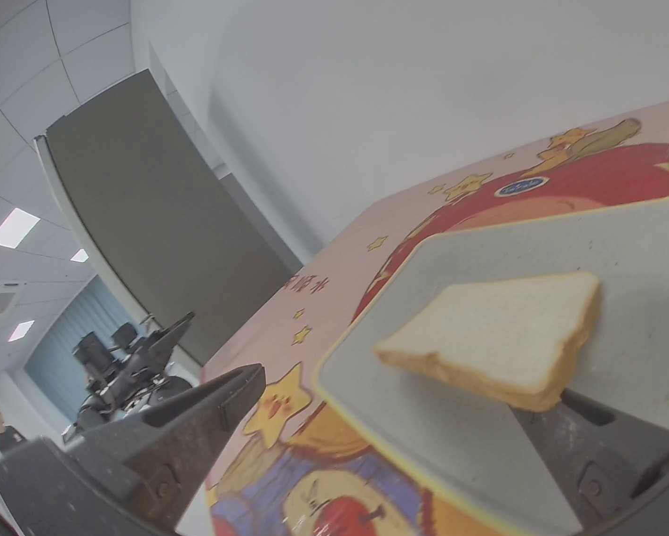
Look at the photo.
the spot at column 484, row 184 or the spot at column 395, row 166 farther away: The spot at column 395, row 166.
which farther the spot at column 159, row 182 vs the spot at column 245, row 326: The spot at column 159, row 182.
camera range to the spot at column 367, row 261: 0.34m.
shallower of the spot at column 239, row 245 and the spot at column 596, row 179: The spot at column 596, row 179.
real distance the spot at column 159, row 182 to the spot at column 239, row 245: 0.35m.
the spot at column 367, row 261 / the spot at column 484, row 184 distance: 0.20m.
